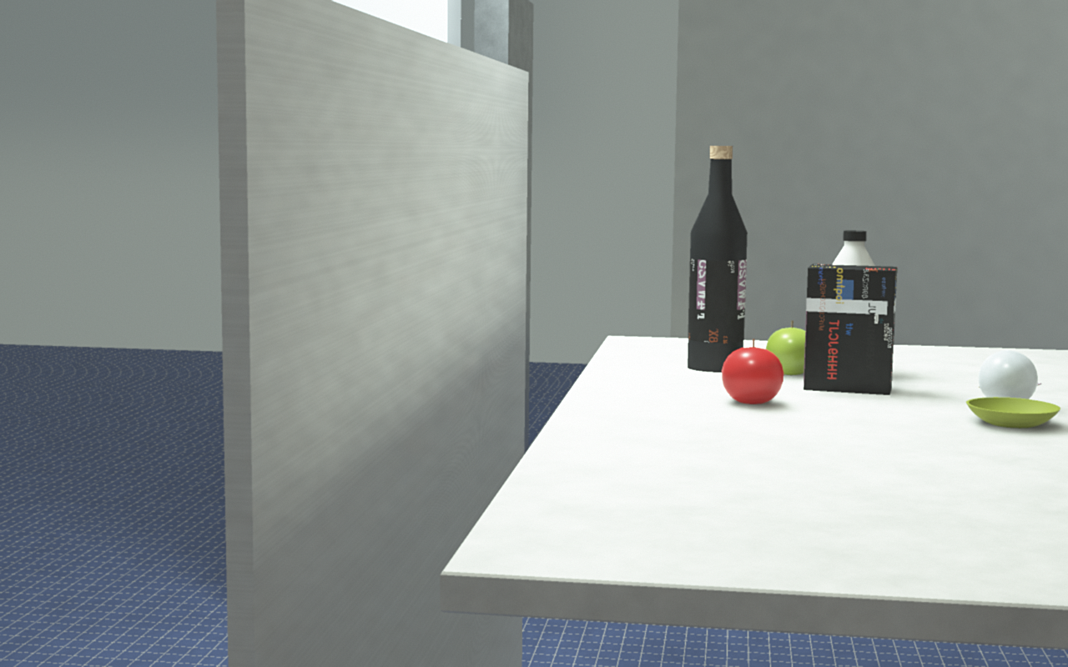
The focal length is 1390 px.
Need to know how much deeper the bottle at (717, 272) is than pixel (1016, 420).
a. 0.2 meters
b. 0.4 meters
b
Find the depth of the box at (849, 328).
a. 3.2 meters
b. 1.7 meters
b
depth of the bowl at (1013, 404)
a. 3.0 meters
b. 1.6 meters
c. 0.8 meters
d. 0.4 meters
b
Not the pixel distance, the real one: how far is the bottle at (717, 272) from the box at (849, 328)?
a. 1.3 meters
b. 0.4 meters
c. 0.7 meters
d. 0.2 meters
d
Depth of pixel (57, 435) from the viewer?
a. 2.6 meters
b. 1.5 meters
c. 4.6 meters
c
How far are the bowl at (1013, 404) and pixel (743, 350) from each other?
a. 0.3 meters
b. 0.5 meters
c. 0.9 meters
a
